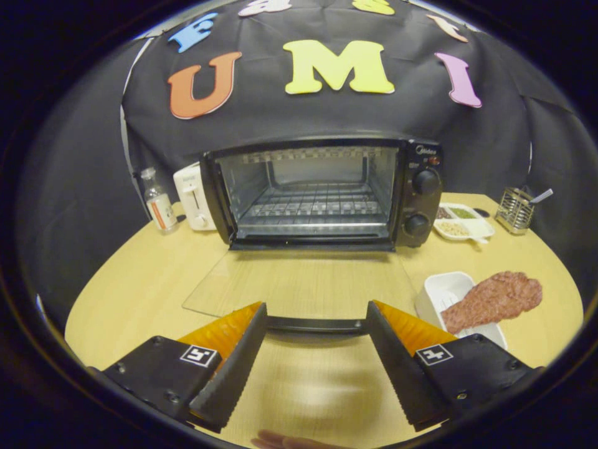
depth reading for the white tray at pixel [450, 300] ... 0.170 meters.
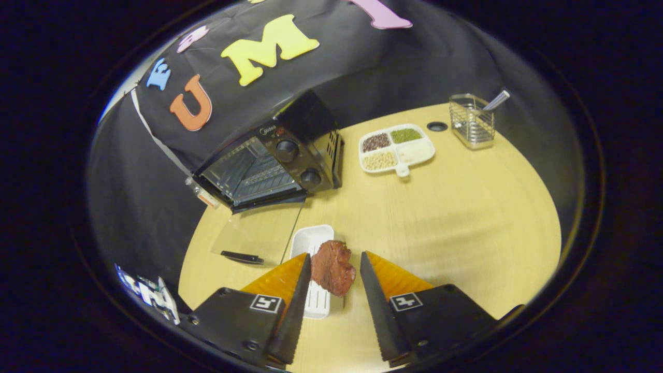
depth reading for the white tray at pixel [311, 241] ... 0.246 meters.
